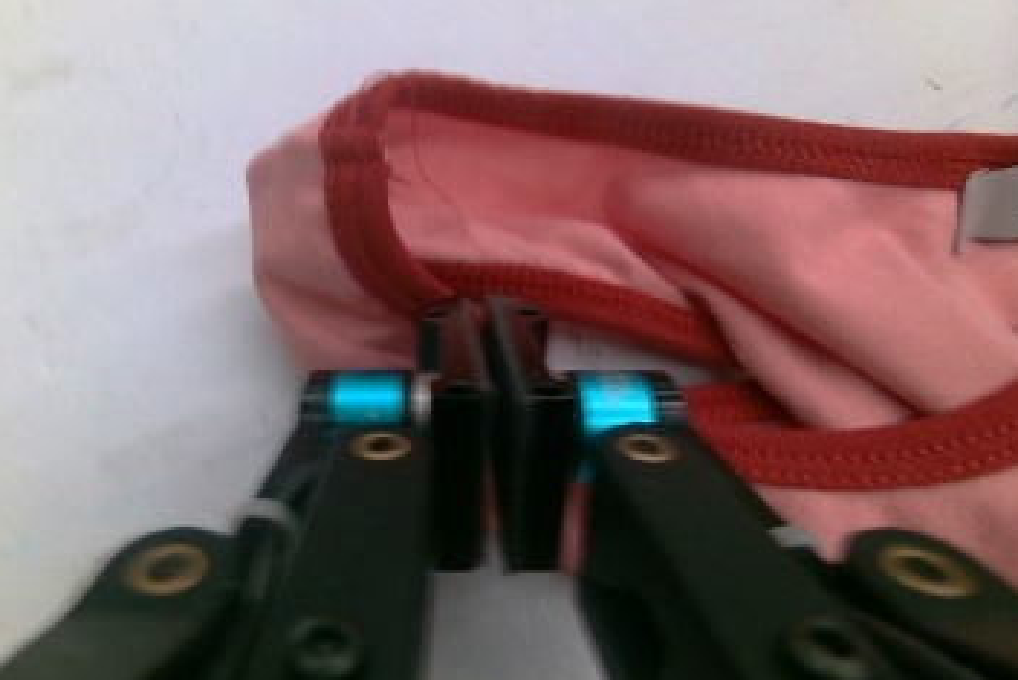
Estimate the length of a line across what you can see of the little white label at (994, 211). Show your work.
Physical span ≈ 1.3 cm
Opposite edges: (994, 172), (994, 238)
Apparent span = 238 − 172 = 66 px
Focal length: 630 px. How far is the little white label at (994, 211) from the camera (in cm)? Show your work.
Depth = focal length × physical span / apparent span = 630 × 1.3 / 66 = 12.4 cm
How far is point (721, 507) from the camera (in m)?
0.063
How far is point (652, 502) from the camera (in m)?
0.064
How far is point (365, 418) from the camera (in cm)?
8.2
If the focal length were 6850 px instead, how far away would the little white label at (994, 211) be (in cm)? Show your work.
Depth = focal length × physical span / apparent span = 6850 × 1.3 / 66 = 134.9 cm
